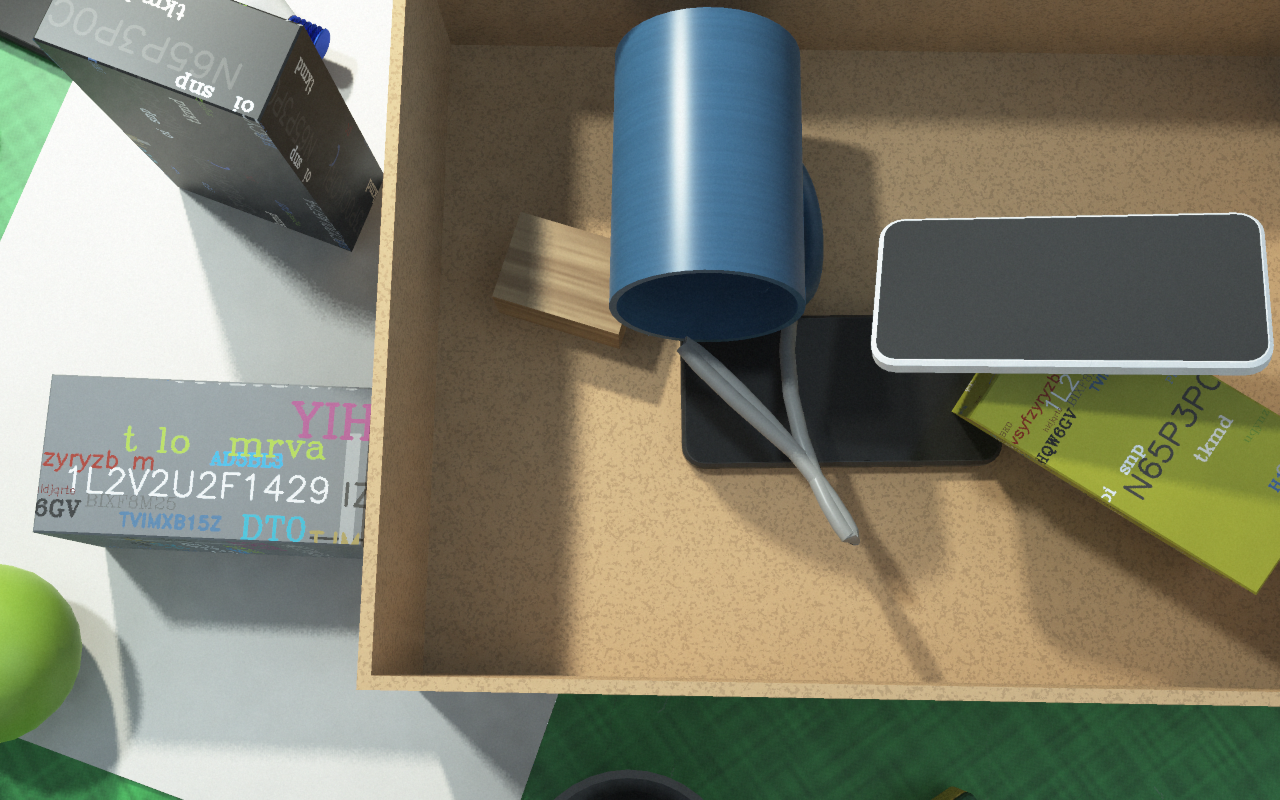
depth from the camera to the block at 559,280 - 0.614m.
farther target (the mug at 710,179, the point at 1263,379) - The point at 1263,379.
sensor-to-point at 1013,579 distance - 0.618m.
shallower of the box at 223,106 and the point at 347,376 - The box at 223,106.
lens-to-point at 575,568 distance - 0.620m.
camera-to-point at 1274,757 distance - 0.609m.
